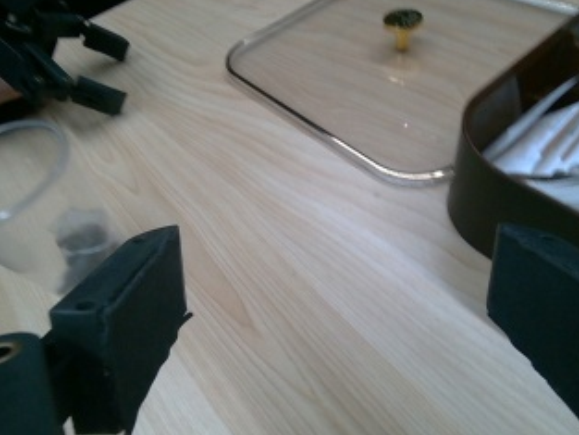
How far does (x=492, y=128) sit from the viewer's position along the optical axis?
219 mm

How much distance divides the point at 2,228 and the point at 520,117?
10.60 inches

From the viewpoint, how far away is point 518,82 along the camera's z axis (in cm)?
21.7

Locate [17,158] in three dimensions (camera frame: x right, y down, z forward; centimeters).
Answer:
(-14.3, -3.1, 21.5)

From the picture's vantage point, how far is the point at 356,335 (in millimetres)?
204

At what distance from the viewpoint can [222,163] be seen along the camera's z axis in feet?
0.983

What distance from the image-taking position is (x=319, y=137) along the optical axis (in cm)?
29.8

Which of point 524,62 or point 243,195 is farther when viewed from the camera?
point 243,195

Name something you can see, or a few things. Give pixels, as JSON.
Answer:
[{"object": "cup", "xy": [2, 208]}]

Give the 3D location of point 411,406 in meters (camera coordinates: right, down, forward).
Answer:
(0.055, 0.086, 0.180)

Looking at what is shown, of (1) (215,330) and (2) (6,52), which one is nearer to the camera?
(1) (215,330)

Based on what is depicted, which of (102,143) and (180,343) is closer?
(180,343)

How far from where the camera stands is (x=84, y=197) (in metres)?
0.204

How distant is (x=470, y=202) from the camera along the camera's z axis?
0.203 m

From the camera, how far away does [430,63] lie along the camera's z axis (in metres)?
0.329

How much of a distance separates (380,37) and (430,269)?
24.3 cm

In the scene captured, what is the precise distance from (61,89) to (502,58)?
35.2 cm

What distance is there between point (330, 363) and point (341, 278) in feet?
0.155
